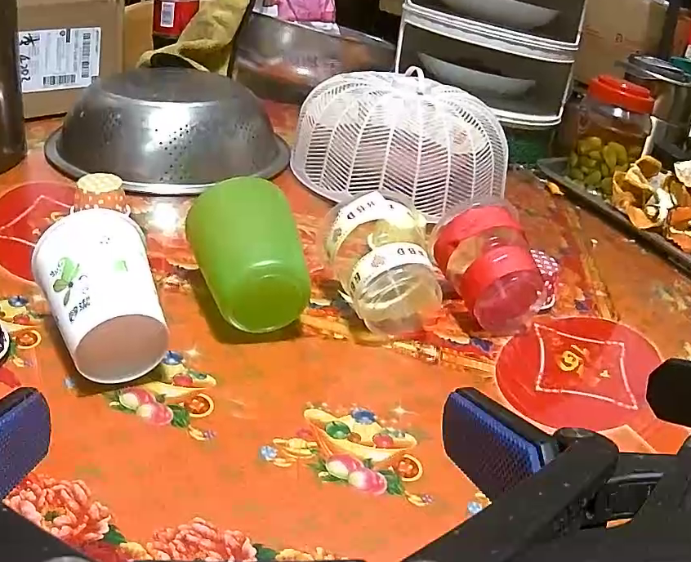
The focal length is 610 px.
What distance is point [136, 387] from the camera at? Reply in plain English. The camera is 313 mm from point [136, 387].
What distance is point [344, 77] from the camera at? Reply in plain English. The camera is 589 mm from point [344, 77].
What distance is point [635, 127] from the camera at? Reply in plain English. The camera is 632 mm from point [635, 127].
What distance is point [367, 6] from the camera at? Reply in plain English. The camera is 1440 mm from point [367, 6].
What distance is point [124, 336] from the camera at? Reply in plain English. The camera is 287 mm from point [124, 336].
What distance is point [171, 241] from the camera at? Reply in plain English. The camera is 446 mm from point [171, 241].
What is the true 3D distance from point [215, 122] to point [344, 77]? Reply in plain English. Somewhere around 141 mm.
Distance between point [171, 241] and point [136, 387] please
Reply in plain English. 161 mm or so.
